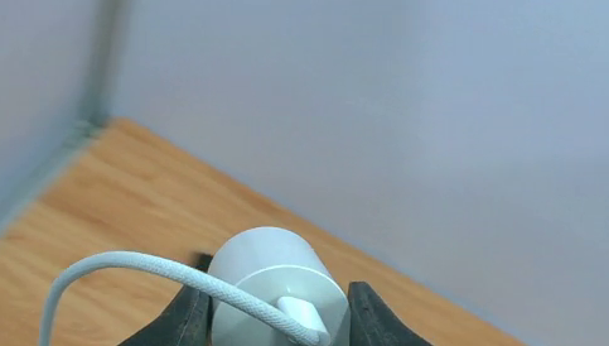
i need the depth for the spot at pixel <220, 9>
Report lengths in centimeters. 70.8
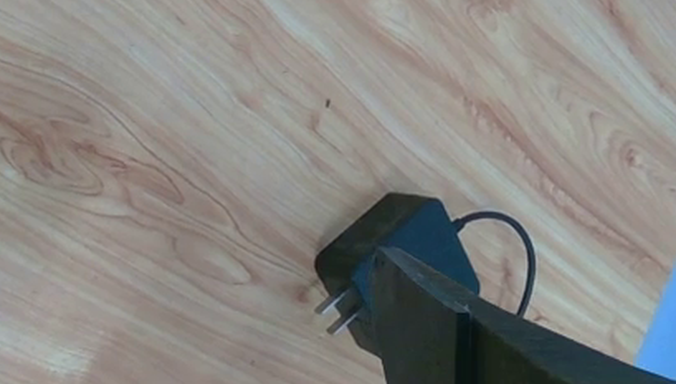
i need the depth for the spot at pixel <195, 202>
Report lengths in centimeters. 30.9
